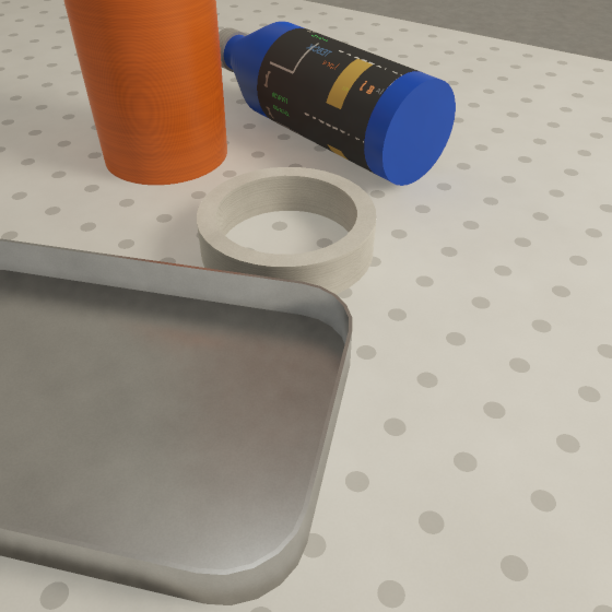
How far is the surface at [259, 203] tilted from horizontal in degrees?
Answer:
90
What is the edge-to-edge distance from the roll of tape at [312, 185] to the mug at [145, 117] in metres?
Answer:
0.049
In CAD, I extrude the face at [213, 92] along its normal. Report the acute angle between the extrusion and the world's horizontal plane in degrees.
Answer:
1
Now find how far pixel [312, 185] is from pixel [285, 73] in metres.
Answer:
0.093
